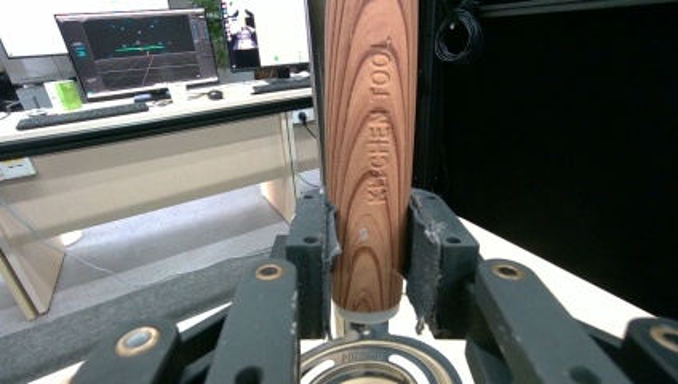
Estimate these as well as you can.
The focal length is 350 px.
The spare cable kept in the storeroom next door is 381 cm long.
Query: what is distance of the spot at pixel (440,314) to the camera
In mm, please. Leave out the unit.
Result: 82
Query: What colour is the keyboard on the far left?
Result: The keyboard is black.
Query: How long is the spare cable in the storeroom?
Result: The spare cable is 381 cm long.
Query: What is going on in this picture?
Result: A dark two-fingered gripper is grasping an upright brown wood-grain handle marked "KITCHEN TOOL", with an office desk and computer monitors in the background.
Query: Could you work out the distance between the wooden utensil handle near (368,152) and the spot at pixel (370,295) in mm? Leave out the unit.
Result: 43
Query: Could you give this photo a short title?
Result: Gripper holding a kitchen tool handle
